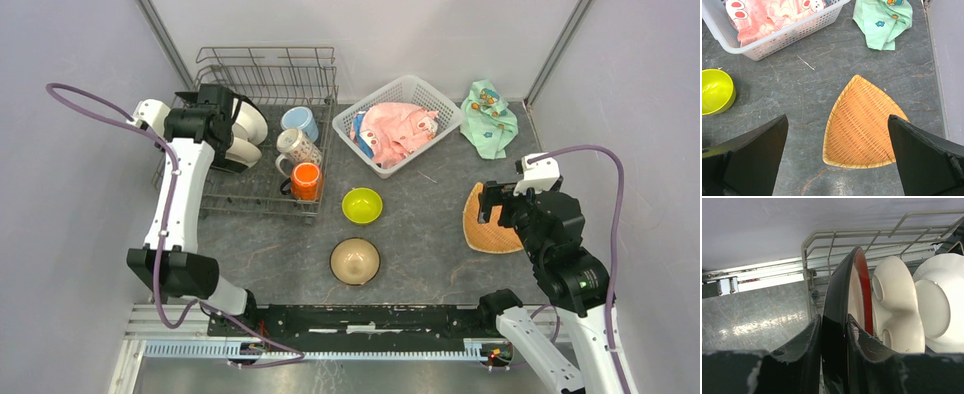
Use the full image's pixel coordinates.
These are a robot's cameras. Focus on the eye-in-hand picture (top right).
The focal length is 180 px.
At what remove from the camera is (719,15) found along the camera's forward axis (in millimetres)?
469

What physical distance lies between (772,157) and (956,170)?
100 millimetres

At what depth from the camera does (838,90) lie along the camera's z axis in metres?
0.474

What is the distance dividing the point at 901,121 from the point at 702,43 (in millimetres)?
596

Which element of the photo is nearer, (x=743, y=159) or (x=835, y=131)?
(x=743, y=159)

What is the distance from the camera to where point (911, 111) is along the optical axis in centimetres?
46.0

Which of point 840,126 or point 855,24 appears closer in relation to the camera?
point 840,126

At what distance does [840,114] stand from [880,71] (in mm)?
179

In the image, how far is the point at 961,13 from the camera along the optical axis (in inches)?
18.16

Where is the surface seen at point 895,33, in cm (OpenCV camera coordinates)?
(18.7, -19.3, 51.9)

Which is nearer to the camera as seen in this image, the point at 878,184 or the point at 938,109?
the point at 878,184

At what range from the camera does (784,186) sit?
1.279 ft

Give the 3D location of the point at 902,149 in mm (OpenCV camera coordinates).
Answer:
(46, 34, 115)

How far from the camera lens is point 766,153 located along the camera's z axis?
0.106 m

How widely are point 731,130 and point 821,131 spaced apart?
213mm

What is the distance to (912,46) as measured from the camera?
20.95 inches

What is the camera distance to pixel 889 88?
48.1 cm
